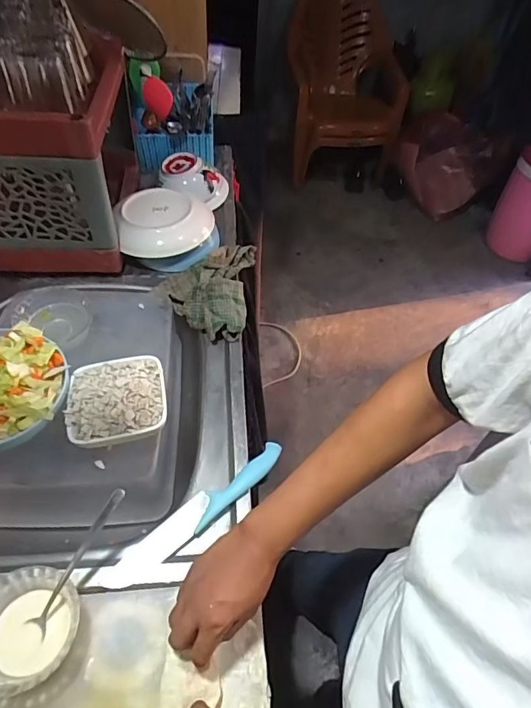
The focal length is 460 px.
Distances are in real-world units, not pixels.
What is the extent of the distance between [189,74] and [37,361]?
758mm

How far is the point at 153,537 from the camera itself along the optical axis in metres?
0.56

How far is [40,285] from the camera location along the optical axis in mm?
832

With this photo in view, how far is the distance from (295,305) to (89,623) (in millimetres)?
1677

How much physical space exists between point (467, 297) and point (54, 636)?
6.976 ft

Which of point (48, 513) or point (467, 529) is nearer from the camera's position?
point (467, 529)

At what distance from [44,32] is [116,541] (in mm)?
773

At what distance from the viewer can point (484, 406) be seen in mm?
360

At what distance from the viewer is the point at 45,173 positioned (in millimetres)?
676

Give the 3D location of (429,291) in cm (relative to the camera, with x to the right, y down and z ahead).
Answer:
(76.7, -29.3, 213.1)

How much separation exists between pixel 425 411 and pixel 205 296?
45.3cm

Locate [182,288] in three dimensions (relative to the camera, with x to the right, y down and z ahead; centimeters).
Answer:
(-14.8, -11.7, 81.3)

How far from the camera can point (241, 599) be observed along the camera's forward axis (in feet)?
1.45

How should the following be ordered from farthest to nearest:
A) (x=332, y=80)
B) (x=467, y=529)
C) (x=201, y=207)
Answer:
1. (x=332, y=80)
2. (x=201, y=207)
3. (x=467, y=529)

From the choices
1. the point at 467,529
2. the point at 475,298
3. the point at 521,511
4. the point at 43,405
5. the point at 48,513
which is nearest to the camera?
the point at 521,511

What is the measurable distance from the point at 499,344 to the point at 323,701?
1.16m

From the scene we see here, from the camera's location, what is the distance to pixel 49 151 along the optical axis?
2.127 feet

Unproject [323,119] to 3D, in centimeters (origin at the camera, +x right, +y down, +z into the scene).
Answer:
(31.4, -128.3, 247.8)

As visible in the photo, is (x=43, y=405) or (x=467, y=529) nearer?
(x=467, y=529)

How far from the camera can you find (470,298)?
2147 mm

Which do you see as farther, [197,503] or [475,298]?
[475,298]

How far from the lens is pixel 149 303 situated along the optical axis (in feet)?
2.53

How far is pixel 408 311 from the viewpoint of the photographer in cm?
205.6
